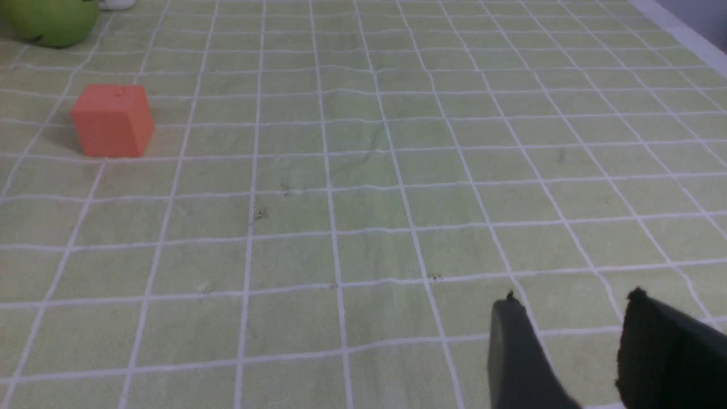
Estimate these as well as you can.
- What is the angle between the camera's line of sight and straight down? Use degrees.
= 49
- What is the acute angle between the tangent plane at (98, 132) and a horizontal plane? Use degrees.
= 90
